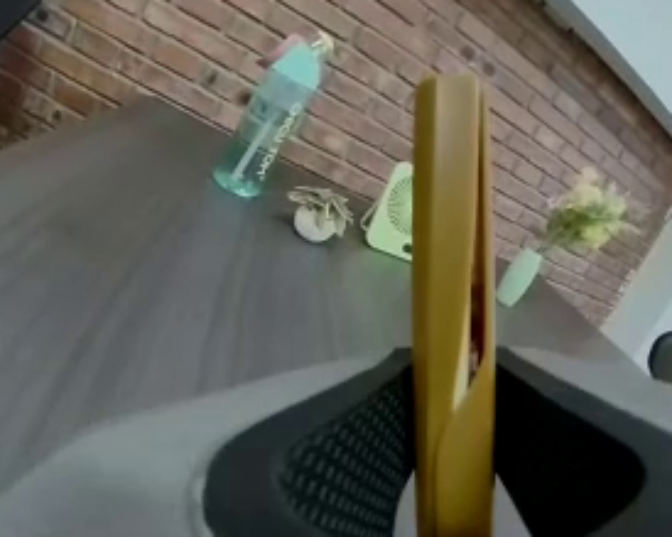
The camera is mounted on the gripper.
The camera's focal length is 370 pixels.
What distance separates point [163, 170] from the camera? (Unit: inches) 20.6 inches, roughly.
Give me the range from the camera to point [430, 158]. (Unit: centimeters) Maybe 9.2 centimeters.
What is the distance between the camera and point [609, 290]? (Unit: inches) It's roughly 47.9 inches from the lens.
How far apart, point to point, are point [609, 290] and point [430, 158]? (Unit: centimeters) About 153.0 centimeters.
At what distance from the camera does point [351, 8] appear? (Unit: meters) Estimated at 0.683 meters.
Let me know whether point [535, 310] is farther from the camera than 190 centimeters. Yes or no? no
